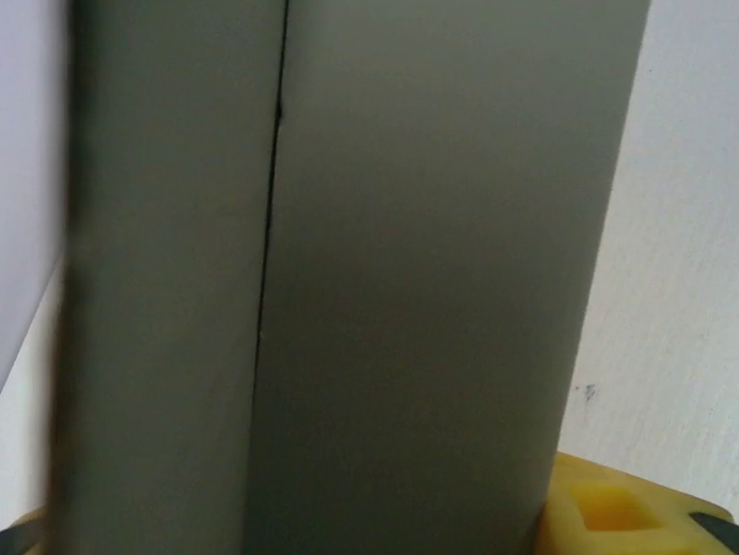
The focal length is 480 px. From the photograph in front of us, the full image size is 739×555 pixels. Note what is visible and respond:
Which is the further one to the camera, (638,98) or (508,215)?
(638,98)

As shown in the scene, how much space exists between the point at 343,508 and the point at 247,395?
21 mm

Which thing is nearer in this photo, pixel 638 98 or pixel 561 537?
pixel 561 537

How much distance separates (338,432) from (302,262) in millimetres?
23

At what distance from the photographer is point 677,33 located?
0.196m

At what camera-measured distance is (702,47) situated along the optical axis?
18.9cm

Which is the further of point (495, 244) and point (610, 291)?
point (610, 291)

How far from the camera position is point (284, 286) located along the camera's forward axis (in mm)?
61

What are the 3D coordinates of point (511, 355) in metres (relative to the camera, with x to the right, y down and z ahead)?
(0.018, 0.010, 0.062)

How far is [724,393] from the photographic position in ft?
0.516

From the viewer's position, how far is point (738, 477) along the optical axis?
0.150m

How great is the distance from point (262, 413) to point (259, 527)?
0.017 meters

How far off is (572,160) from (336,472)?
5.1 cm

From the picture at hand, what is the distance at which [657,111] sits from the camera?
19.2cm

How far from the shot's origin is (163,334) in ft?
0.199

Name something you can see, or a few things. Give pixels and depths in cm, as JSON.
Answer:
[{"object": "box", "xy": [398, 296], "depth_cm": 6.1}]

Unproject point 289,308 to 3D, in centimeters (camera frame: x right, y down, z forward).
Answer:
(-1.0, 0.4, 6.1)

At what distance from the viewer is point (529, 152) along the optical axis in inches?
2.32
